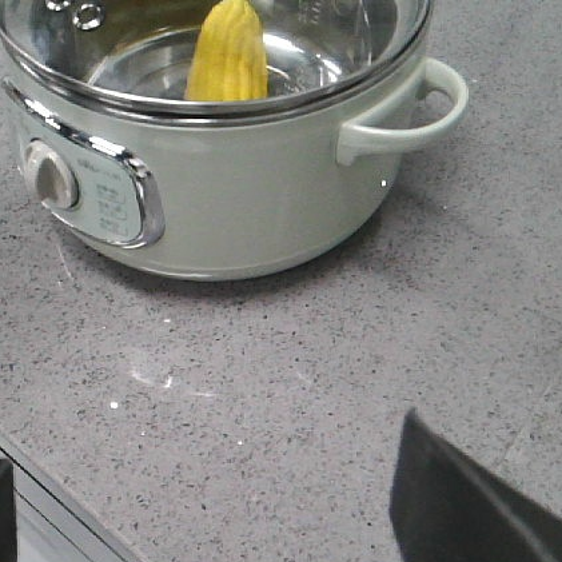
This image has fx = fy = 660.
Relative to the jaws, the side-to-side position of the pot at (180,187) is 8mm to the left.
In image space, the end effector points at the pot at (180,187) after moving up.
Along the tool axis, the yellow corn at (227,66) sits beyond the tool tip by 317mm.
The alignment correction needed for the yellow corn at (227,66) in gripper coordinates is 19mm to the right and 66mm up.
